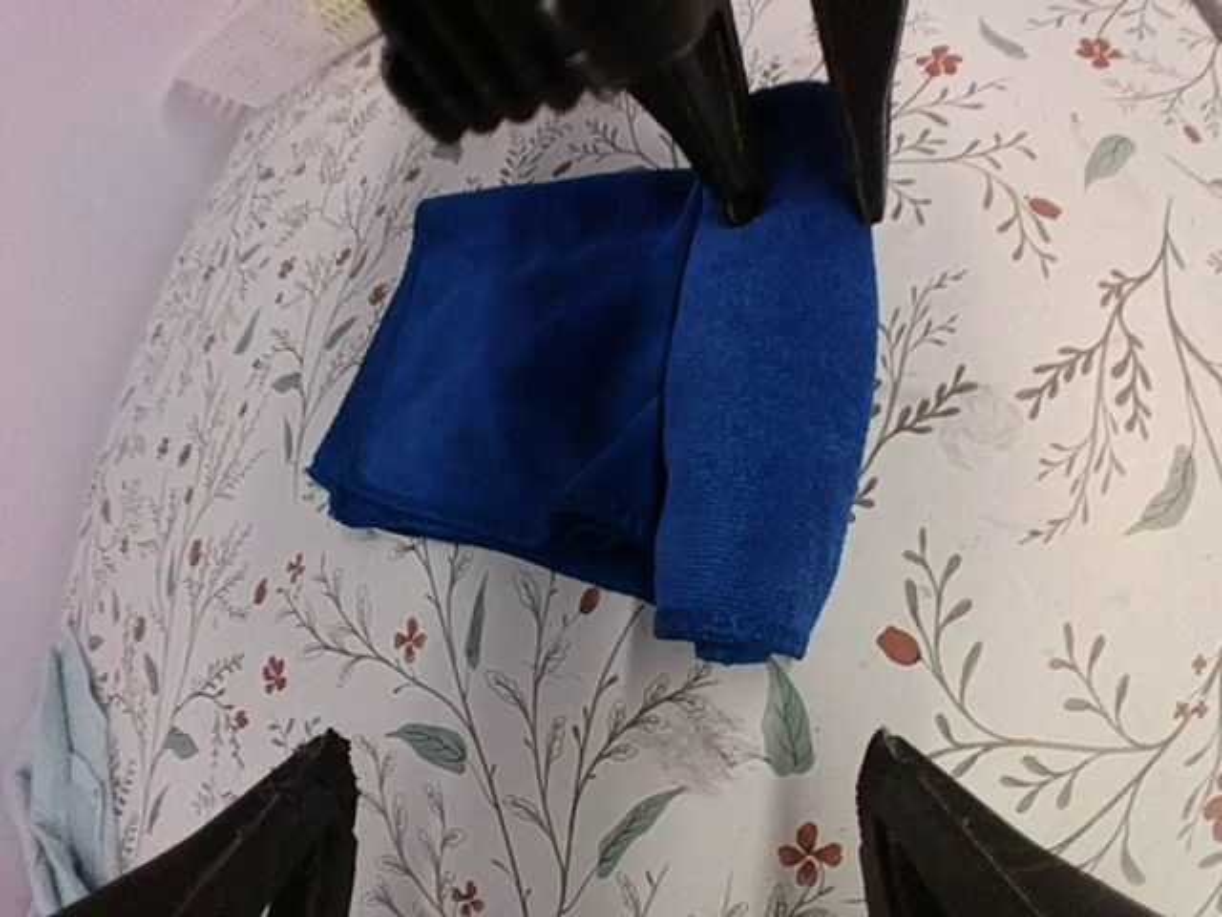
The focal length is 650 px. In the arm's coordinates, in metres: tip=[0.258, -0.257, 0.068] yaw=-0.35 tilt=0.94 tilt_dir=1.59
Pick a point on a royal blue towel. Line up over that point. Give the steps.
Royal blue towel: pixel (613, 390)
Where the gripper would land: (725, 752)
Error right in the image ≈ -0.024 m
Error up in the image ≈ 0.101 m
Image right, in the arm's axes = (cos(yaw), sin(yaw)) = (cos(-0.35), sin(-0.35)) = (0.939, -0.343)
Image up, in the arm's axes = (-sin(yaw), cos(yaw)) = (0.343, 0.939)
Move = error right × image right + error up × image up = -0.024 × (0.939, -0.343) + 0.101 × (0.343, 0.939) = (0.012, 0.103) m
Target = tip + move = (0.258, -0.257) + (0.012, 0.103) = (0.270, -0.154) m
Distance to move = √(0.012² + 0.103²) = 0.104 m
Lined up already (within 0.02 m)? 0.104 ≥ 0.02, so no
